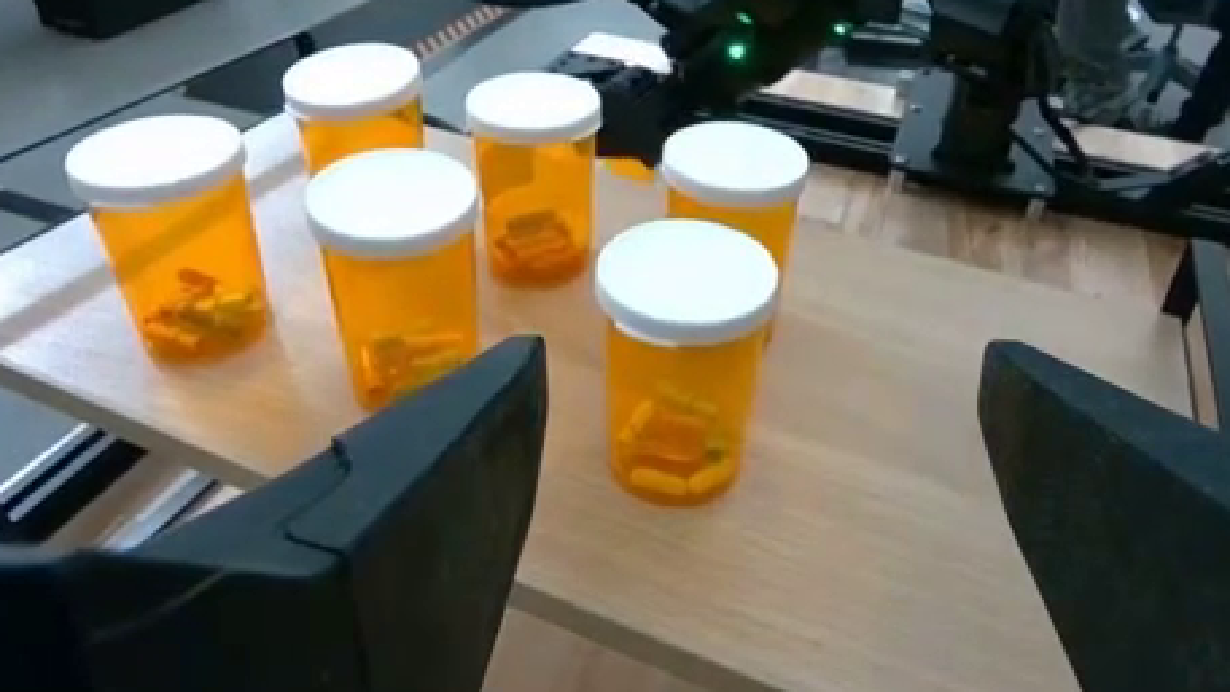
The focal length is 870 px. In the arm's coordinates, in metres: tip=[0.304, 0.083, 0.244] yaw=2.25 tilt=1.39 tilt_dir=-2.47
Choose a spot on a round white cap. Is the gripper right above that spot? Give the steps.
Round white cap: pixel (526, 106)
Where the gripper would land: below the image
Offset right in the image ≈ -0.066 m
Offset up in the image ≈ 0.186 m
Image right, in the arm's axes = (cos(yaw), sin(yaw)) = (cos(2.25), sin(2.25)) = (-0.628, 0.778)
Image up, in the arm's axes = (-sin(yaw), cos(yaw)) = (-0.778, -0.628)
Move = offset right × image right + offset up × image up = -0.066 × (-0.628, 0.778) + 0.186 × (-0.778, -0.628) = (-0.103, -0.168) m
New position = tip + move = (0.304, 0.083) + (-0.103, -0.168) = (0.201, -0.085) m
Distance to move = √((-0.103)² + (-0.168)²) = 0.197 m
Lined up (within 0.02 m)? 0.197 ≥ 0.02, so no
